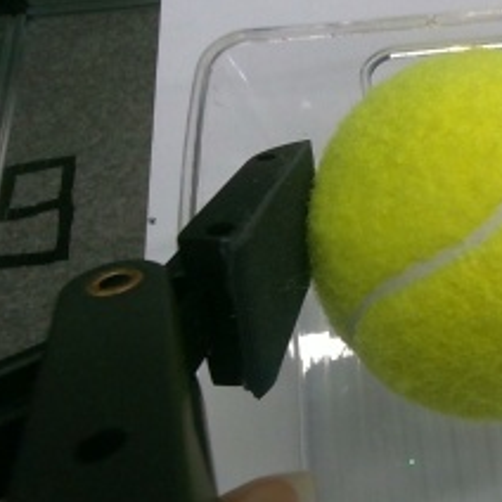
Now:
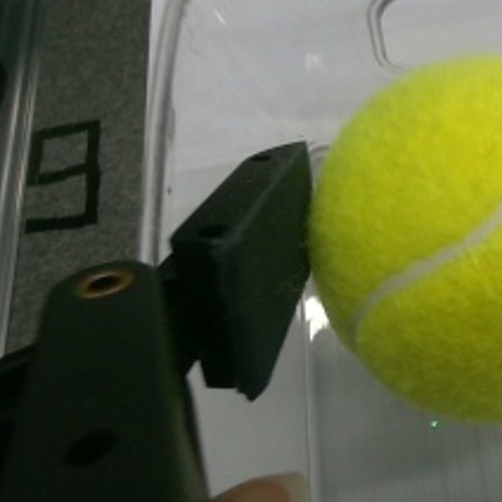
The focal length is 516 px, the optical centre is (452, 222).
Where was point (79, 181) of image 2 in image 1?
[51, 216]
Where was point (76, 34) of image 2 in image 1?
[55, 71]
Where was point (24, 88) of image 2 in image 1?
out of view
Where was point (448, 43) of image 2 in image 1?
hidden
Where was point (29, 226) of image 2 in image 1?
out of view
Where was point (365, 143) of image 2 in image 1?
moved
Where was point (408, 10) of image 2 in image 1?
[391, 64]
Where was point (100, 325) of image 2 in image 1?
on the gripper
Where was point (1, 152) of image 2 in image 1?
out of view
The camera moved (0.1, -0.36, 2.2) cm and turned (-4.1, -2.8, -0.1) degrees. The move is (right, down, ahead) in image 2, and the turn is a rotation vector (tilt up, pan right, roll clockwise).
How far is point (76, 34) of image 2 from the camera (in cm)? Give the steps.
Same point in image 1: (55, 71)
Lens distortion: small
Without the rotation = (55, 71) rotated by (4.1, 2.8, 0.1) degrees = (85, 36)
Parallax in x = 85 − 76 = 9 px, too small to triangulate
Estimated depth ≈ 104.4 cm
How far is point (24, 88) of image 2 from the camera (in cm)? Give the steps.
Same point in image 1: out of view, so can't triangulate
Estimated depth ≈ 98.7 cm
